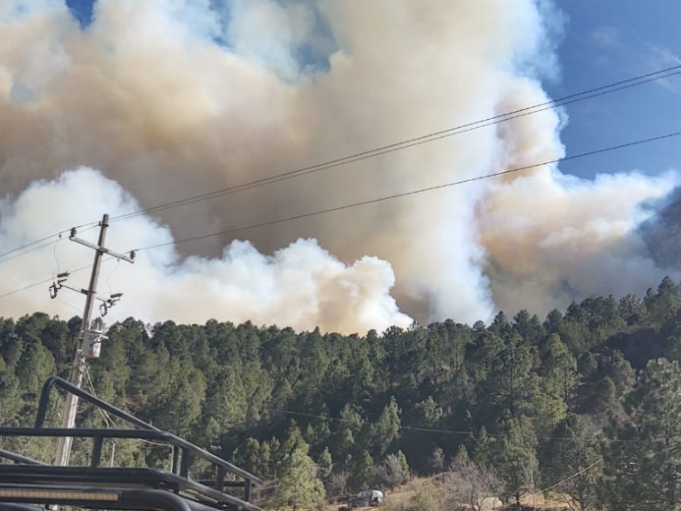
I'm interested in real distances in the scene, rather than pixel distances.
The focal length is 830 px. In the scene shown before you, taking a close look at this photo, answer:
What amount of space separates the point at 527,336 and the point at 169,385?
2511cm

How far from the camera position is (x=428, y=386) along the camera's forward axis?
183ft

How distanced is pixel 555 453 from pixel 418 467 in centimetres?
1109

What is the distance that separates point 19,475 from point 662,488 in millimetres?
30798

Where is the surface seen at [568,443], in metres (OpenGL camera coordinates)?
(10.78, -8.92, -39.72)

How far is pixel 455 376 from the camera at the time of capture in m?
54.5

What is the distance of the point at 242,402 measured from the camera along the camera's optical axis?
53763 millimetres

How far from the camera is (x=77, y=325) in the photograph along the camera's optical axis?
201 ft

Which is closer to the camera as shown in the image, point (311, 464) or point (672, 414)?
point (672, 414)

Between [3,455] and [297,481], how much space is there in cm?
3919

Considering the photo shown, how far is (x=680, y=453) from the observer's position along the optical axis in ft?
95.3

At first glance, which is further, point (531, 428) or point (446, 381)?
point (446, 381)

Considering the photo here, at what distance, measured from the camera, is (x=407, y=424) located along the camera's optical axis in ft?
172

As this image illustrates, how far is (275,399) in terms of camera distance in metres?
55.9

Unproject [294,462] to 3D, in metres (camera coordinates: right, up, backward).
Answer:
(-2.24, -10.04, -40.28)

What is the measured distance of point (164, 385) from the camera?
176ft

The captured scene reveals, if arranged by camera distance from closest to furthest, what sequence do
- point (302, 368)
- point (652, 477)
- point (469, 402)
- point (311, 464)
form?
point (652, 477) < point (311, 464) < point (469, 402) < point (302, 368)

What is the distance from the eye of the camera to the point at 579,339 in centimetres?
5639

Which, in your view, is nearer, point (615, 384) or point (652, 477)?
point (652, 477)

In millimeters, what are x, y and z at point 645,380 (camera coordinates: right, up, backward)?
(11849, -4886, -32791)

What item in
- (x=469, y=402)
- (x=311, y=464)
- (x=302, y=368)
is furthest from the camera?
(x=302, y=368)

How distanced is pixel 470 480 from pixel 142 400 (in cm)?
2320

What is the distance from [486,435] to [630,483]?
1515cm
